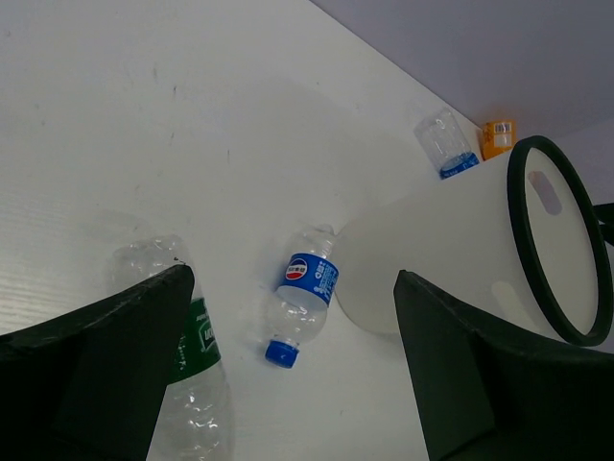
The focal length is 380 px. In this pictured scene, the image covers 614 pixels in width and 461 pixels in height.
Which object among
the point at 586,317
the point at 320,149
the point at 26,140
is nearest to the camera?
the point at 26,140

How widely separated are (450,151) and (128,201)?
544 mm

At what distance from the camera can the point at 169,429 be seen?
31.2 cm

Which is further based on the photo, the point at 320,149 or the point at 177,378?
the point at 320,149

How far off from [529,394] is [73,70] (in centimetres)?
41.1

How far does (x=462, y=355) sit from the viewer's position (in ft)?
0.28

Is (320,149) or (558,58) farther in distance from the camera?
(558,58)

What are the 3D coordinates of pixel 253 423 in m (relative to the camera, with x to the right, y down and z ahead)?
(-0.053, 0.187, 0.372)

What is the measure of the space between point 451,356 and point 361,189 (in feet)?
1.54

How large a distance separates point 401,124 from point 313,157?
0.778 feet

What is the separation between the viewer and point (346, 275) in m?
0.46

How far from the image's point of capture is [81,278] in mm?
307

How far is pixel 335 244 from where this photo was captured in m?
0.42

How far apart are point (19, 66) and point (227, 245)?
0.23 metres

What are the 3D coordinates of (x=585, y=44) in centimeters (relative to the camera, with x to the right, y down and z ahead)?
(47.7, -32.4, 63.8)

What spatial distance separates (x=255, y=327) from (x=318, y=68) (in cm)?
38.2

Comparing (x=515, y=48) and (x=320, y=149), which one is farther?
(x=515, y=48)

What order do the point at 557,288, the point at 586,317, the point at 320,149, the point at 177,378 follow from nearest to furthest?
the point at 177,378, the point at 586,317, the point at 557,288, the point at 320,149

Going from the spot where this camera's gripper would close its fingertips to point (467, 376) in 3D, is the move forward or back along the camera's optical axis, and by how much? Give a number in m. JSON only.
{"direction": "back", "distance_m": 0.066}

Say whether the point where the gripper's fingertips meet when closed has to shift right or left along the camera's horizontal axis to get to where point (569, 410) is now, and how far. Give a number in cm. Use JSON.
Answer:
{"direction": "right", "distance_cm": 4.5}

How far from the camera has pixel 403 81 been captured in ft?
2.28

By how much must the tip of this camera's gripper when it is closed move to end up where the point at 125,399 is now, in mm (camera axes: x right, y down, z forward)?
(-41, 26, -52)

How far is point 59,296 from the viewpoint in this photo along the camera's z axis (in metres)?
0.29

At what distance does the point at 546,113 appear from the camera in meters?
0.81

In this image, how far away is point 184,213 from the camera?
376 millimetres

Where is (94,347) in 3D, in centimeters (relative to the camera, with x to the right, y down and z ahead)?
(-4.7, 2.5, 8.3)

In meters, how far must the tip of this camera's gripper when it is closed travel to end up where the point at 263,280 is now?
0.27
